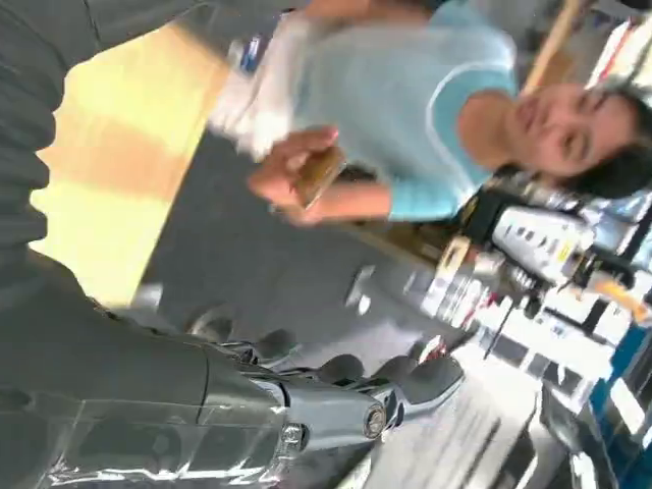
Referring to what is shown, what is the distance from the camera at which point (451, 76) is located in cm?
74.6

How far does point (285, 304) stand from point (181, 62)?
2.262 m

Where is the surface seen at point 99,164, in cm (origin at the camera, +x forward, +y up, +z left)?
(49.4, 8.8, 24.8)

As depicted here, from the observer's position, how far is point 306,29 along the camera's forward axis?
2.918ft

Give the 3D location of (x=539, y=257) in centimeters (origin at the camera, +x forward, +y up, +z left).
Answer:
(185.4, -5.6, -92.2)

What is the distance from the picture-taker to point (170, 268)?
1.754m

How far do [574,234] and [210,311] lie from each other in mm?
1643

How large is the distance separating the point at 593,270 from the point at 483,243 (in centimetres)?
46.2

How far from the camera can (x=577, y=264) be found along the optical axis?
1.817m

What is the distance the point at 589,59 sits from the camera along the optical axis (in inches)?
99.82

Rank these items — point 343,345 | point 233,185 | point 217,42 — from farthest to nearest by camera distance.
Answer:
1. point 343,345
2. point 233,185
3. point 217,42

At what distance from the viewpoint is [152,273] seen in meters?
1.683

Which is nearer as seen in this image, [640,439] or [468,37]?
[468,37]

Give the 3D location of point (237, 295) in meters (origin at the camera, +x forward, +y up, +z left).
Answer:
(2.222, -0.258, 0.437)

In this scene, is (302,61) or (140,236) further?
(302,61)

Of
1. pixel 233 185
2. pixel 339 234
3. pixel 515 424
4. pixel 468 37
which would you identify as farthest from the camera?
pixel 515 424

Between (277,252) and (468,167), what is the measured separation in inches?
65.69

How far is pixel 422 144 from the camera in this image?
0.792 meters

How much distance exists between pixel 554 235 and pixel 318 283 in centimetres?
156.8

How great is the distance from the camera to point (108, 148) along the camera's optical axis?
494mm

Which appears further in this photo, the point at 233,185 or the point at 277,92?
the point at 233,185

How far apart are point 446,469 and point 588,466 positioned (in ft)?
10.651

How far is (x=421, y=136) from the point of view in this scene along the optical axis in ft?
2.585
